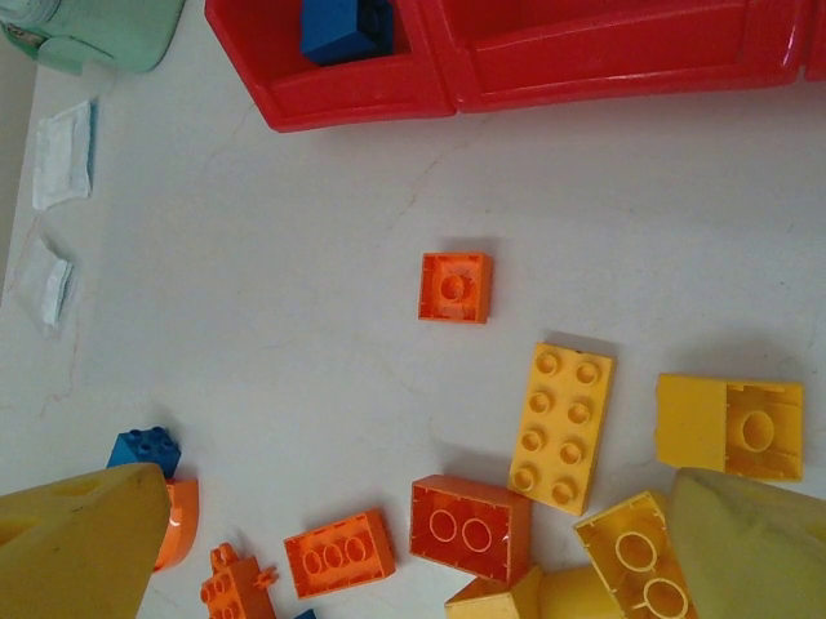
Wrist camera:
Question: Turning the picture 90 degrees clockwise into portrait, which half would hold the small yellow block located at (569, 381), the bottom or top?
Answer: Bottom

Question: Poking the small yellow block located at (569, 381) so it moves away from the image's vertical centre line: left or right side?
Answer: Left

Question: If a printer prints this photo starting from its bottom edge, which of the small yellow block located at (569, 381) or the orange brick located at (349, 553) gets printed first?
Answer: The orange brick

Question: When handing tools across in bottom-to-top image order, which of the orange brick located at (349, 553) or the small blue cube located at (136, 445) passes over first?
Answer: The orange brick

